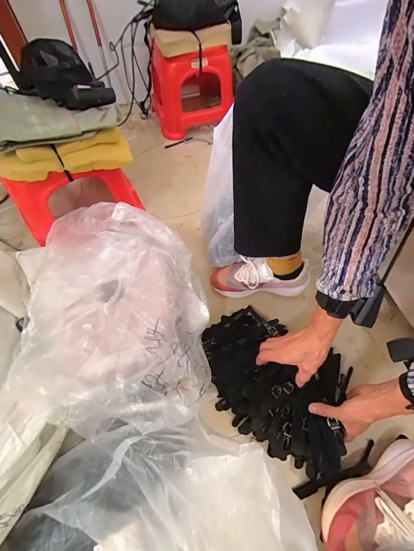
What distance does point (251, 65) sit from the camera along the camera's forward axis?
3.337 feet

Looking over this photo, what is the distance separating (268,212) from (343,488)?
1.574ft

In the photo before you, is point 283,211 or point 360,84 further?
point 283,211

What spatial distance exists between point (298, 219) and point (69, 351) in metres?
0.44

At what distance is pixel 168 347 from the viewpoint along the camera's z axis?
15.35 inches

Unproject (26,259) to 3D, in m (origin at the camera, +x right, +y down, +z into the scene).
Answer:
(-0.462, -0.041, 0.662)

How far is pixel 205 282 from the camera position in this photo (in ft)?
2.21

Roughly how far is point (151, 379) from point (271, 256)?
0.33 meters

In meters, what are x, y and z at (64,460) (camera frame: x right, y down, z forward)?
(-0.242, 0.315, 0.440)

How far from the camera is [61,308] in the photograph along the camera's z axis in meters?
0.43

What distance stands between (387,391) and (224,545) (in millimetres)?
297

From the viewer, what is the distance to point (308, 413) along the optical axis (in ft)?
1.48

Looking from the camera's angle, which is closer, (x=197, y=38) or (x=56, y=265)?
(x=56, y=265)

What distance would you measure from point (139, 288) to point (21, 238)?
61.6cm

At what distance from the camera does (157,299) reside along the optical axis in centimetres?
43.2

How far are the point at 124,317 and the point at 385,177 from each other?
381 mm

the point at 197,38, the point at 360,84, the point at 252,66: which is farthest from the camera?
the point at 252,66

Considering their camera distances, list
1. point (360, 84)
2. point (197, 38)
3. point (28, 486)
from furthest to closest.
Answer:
1. point (197, 38)
2. point (28, 486)
3. point (360, 84)

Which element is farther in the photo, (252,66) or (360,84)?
(252,66)

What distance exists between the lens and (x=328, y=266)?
0.36 m

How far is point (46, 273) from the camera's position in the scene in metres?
0.45

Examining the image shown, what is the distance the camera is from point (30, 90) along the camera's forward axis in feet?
2.01

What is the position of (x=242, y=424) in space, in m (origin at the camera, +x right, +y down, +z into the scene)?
(0.068, 0.285, 0.493)
